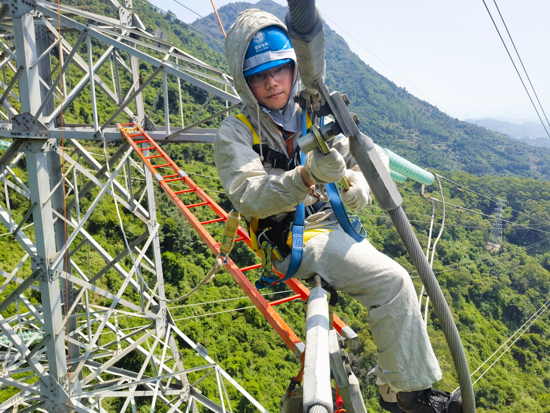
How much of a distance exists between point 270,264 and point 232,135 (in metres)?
0.79

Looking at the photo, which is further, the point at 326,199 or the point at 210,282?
the point at 210,282

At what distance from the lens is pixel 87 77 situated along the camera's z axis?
4.96 m

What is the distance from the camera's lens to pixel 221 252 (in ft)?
11.2

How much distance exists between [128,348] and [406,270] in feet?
15.3

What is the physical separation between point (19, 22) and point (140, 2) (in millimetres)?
48148

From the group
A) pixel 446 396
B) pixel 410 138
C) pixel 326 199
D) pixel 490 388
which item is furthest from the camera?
pixel 410 138

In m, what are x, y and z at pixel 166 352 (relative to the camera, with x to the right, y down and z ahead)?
(-4.65, 6.25, 17.09)

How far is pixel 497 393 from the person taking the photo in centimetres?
2817

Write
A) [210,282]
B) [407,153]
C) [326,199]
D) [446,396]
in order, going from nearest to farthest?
[446,396], [326,199], [210,282], [407,153]

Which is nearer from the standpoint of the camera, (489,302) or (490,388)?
(490,388)

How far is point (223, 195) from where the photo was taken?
28.9 metres

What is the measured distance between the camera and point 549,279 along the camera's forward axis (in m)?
39.8

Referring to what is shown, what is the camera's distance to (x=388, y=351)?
199 centimetres

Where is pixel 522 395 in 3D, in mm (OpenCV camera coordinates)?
(18233, 13849, 29312)

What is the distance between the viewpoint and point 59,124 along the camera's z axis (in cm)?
530

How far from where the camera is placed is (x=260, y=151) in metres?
2.25

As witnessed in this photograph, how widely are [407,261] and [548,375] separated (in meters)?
14.9

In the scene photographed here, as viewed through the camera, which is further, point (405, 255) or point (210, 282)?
point (405, 255)

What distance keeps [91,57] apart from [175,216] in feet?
66.4

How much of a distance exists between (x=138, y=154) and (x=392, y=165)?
359cm

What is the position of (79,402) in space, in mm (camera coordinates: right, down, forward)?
(-2490, 2490, 5082)

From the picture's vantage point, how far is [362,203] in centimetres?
215
